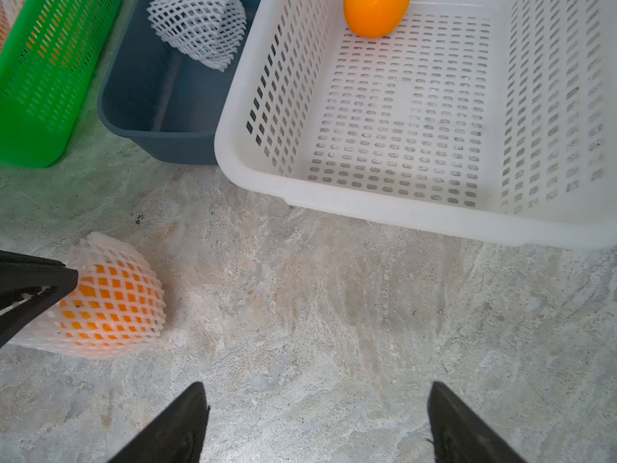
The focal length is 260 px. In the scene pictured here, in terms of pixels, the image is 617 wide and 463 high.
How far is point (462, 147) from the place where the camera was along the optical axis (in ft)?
0.894

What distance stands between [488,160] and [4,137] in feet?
1.674

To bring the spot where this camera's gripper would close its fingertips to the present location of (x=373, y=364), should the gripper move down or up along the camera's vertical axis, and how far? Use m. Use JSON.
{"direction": "down", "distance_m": 0.056}

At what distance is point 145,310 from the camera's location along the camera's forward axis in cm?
23.1

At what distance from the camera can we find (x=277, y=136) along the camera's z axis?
0.246 metres

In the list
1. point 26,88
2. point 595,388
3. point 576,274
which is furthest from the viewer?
point 26,88

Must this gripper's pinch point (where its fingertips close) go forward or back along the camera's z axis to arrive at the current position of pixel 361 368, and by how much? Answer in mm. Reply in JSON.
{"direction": "forward", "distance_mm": 134}

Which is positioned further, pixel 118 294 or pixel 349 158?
pixel 349 158

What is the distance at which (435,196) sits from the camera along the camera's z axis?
264 millimetres

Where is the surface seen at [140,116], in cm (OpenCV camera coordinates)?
(-19.9, -12.7, 32.1)

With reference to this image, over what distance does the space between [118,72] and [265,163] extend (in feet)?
0.676

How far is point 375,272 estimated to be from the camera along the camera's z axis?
9.88 inches

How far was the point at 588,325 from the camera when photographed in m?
0.213

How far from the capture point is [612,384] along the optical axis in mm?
198

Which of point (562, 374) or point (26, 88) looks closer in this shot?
point (562, 374)

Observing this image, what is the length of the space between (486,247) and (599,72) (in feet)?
0.446

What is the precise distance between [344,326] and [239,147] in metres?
0.169

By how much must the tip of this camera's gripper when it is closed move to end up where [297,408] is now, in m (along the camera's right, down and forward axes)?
(-0.012, 0.091, 0.131)

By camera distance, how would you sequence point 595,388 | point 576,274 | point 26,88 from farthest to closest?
point 26,88 > point 576,274 > point 595,388

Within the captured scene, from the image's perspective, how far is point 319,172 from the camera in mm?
284

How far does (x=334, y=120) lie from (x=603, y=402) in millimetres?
335

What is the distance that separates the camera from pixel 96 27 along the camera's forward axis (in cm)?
38.2

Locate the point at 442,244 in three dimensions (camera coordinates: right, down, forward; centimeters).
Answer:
(13.1, 1.2, 25.0)

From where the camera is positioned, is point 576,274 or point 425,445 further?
point 576,274

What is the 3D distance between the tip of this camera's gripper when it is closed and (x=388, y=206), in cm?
10.7

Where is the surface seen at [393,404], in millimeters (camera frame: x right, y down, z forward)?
(73, 138, 215)

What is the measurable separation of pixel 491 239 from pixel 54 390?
0.404 meters
